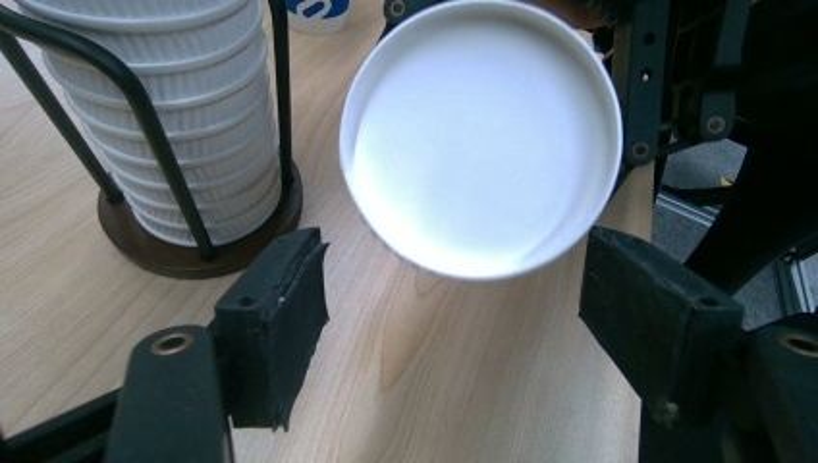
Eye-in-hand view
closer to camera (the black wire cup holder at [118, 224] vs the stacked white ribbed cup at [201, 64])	The stacked white ribbed cup
